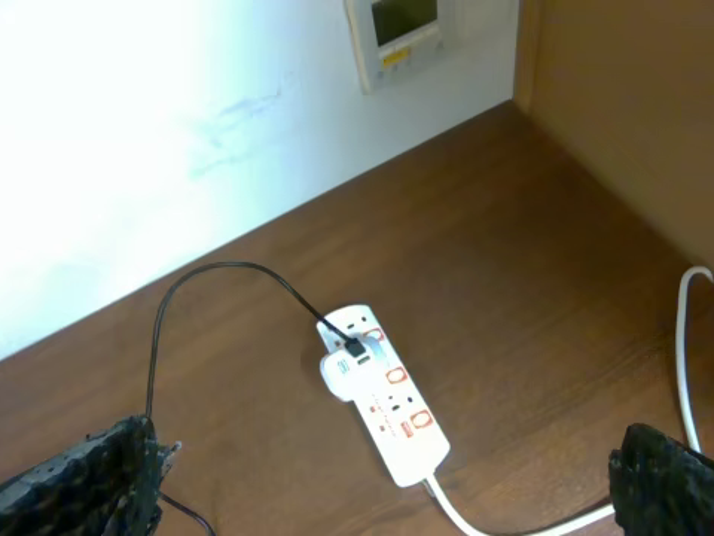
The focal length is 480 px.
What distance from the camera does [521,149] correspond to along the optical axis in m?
0.69

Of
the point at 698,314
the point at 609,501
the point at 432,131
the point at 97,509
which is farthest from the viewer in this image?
the point at 432,131

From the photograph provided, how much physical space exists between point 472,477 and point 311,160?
43.1cm

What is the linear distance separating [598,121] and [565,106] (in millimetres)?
61

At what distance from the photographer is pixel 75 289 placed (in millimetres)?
625

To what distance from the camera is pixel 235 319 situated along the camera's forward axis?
24.58 inches

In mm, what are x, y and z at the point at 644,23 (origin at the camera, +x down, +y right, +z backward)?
(-251, 295, -469)

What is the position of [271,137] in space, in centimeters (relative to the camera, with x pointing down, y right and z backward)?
(-15.8, -10.2, -59.3)

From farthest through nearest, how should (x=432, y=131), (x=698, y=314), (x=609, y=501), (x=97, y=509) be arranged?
(x=432, y=131) > (x=698, y=314) > (x=609, y=501) > (x=97, y=509)

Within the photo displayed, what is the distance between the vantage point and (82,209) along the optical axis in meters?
0.55

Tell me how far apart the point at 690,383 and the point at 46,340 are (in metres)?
0.78

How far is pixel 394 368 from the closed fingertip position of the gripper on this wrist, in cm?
44.3

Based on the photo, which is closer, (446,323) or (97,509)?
(97,509)

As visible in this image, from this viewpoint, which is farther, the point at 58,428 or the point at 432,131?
the point at 432,131

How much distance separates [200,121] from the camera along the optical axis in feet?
1.75

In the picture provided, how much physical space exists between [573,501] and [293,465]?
0.937ft

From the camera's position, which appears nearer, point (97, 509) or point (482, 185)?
point (97, 509)

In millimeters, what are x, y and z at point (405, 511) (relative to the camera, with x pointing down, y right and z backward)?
(242, 49, -477)

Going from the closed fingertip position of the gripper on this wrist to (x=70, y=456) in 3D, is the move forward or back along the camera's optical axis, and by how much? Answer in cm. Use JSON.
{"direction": "back", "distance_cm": 1.8}

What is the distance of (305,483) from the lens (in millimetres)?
509

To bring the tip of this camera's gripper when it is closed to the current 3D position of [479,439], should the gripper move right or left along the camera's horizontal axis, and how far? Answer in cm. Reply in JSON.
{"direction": "right", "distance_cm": 12.3}

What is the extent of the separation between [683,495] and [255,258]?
2.058 feet

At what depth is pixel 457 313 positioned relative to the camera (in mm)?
574

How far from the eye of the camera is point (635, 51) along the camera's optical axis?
0.50 metres

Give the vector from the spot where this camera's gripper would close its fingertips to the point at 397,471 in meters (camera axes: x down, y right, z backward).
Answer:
(0.166, 0.034, -0.380)

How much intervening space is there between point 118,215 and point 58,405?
24.5 cm

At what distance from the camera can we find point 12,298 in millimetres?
591
